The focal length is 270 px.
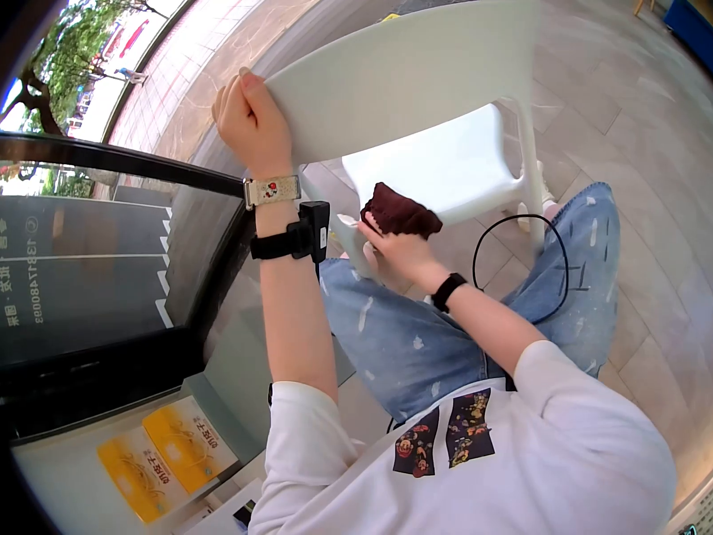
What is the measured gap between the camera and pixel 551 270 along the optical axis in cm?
39.3

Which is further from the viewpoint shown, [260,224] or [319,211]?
[319,211]

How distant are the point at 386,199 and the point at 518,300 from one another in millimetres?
296

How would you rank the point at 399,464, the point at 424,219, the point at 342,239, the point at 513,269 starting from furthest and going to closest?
the point at 513,269, the point at 342,239, the point at 424,219, the point at 399,464

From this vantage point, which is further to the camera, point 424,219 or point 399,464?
point 424,219

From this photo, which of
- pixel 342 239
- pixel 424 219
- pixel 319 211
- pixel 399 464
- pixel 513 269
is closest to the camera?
pixel 399 464

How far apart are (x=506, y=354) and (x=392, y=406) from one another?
262 millimetres

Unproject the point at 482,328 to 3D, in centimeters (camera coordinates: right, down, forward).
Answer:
(16.2, 7.9, 32.2)

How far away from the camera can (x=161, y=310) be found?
186.2 cm

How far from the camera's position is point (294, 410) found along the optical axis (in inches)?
9.54

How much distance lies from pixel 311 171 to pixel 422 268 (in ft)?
2.931

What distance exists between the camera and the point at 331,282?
0.586m

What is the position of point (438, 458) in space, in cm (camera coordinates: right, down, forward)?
(8.1, 20.4, 23.0)

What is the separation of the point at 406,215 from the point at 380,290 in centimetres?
18.2

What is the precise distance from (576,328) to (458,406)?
245 mm

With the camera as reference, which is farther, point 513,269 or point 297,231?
point 513,269

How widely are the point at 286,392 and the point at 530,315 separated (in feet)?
1.268

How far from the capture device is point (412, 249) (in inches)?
16.63

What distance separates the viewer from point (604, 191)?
375 mm

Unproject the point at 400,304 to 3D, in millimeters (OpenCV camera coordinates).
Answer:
(85, 71, 526)

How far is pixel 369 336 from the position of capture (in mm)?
494

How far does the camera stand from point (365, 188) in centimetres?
52.9

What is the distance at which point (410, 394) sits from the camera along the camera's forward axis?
0.446 metres
